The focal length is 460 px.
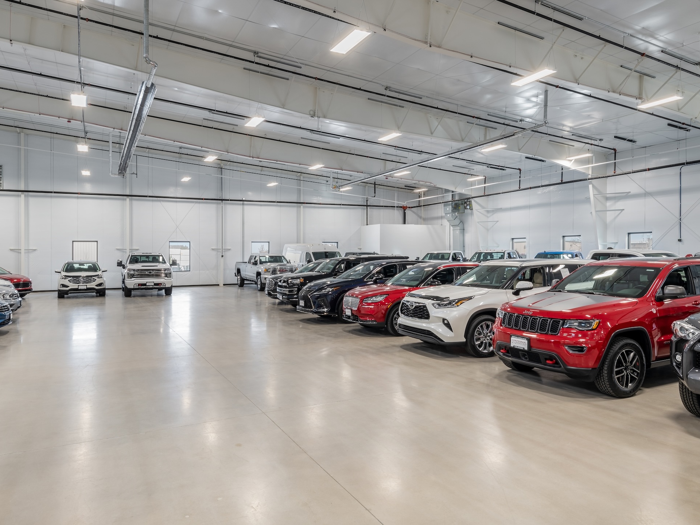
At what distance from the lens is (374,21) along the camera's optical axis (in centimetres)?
794

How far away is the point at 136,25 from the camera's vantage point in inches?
392

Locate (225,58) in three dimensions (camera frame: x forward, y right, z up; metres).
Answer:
(11.40, -3.05, 5.03)

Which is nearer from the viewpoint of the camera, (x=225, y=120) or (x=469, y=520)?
(x=469, y=520)

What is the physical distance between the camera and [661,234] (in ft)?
59.2

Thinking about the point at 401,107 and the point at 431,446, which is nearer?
the point at 431,446

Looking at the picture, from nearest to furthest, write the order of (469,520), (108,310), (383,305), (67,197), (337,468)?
(469,520) < (337,468) < (383,305) < (108,310) < (67,197)

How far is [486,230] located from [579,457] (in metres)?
24.0

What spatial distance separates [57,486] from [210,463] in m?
1.04

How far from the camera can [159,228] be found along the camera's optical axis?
23860 millimetres

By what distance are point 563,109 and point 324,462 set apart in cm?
1421

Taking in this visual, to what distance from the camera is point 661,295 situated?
18.3ft

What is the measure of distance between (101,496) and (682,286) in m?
6.53

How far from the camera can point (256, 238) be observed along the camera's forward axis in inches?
1035

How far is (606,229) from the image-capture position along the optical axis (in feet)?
66.0

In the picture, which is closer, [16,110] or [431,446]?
[431,446]

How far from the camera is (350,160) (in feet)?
69.5

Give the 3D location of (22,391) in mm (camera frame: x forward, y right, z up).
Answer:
(5671, -4018, -1574)

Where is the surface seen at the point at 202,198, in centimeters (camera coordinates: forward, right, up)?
(2474, -785, 340)

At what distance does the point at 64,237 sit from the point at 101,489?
72.5 feet

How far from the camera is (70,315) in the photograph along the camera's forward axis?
42.1ft

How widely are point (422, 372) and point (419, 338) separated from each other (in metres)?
1.15

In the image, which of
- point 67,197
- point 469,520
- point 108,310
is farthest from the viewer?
point 67,197
